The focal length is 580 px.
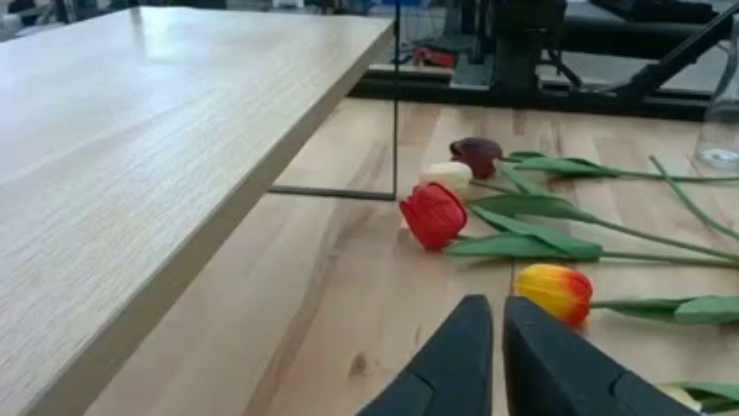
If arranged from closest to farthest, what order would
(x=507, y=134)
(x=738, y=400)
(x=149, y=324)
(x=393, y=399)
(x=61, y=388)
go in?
(x=393, y=399)
(x=61, y=388)
(x=149, y=324)
(x=738, y=400)
(x=507, y=134)

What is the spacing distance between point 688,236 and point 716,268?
0.043m

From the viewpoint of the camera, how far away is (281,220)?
17.75 inches

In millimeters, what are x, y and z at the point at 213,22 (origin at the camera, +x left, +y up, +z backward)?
(104, 125, -409)

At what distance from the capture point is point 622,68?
75.8 cm

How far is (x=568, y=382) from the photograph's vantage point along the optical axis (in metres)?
0.067

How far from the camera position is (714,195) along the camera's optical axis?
0.477 meters

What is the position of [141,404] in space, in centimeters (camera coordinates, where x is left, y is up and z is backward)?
(10.8, -9.4, -29.1)

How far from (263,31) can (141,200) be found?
9.71 inches

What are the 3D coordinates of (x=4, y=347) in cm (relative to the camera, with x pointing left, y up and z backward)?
(6.6, -2.6, -11.4)

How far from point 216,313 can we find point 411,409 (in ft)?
1.001

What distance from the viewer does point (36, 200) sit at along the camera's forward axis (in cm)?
16.7

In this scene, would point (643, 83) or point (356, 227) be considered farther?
point (643, 83)

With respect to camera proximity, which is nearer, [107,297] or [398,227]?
[107,297]

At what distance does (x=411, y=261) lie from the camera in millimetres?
392

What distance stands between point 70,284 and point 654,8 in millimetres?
982

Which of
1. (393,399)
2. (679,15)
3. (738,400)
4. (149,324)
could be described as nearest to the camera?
(393,399)

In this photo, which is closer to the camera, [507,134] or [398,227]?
[398,227]

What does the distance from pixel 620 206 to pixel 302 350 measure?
29.8 centimetres

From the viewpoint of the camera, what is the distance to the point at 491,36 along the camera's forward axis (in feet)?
2.260

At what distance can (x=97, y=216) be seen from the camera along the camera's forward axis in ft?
0.520

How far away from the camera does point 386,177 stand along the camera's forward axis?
51.9 centimetres

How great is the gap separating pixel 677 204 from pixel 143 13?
44.4cm
